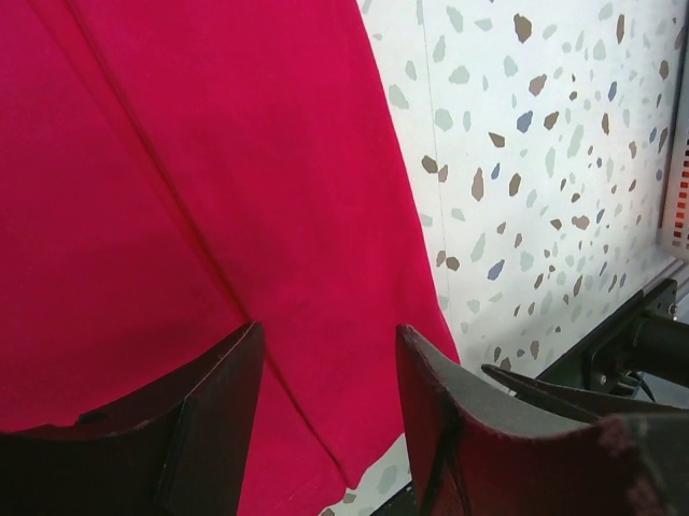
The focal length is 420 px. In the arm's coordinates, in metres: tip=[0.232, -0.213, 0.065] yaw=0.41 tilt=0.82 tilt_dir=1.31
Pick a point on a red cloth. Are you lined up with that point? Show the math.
Red cloth: pixel (199, 153)
Spot straight below the gripper: (268, 293)
Offset right in the image ≈ -0.026 m
Offset up in the image ≈ 0.060 m
Image right, in the arm's axes = (cos(yaw), sin(yaw)) = (cos(0.41), sin(0.41)) = (0.917, 0.399)
Image up, in the arm's axes = (-sin(yaw), cos(yaw)) = (-0.399, 0.917)
Move = offset right × image right + offset up × image up = -0.026 × (0.917, 0.399) + 0.060 × (-0.399, 0.917) = (-0.048, 0.045) m
Target = tip + move = (0.232, -0.213) + (-0.048, 0.045) = (0.184, -0.168) m
Distance to move = √((-0.048)² + 0.045²) = 0.066 m
Lined up (within 0.02 m)? 0.066 ≥ 0.02, so no
